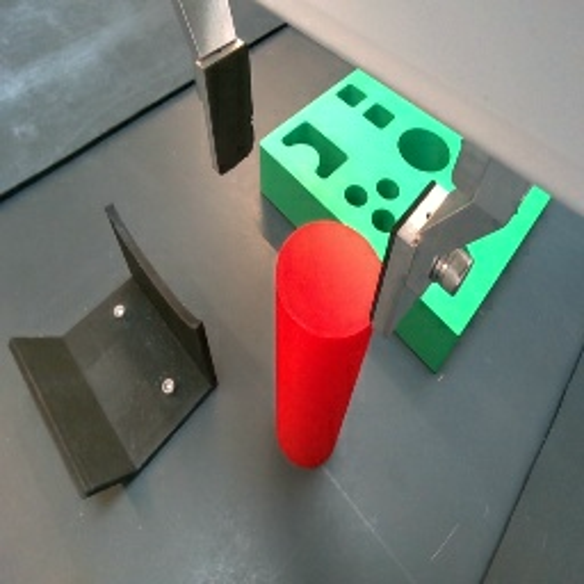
### Tell me how far into the scene pixel [386, 560] sits, measured from the camera. In cm, please.
24.4

### From where this photo was taken, how far away is pixel [409, 185]? In cm, please.
33.5

### Which lies at a shorter distance from the camera: pixel [311, 80] or pixel [144, 149]?
pixel [144, 149]

### Estimate the camera's range to pixel [65, 65]. In cm, please.
40.9

### Pixel [85, 550] is how far from the camera? In cm, please.
24.3

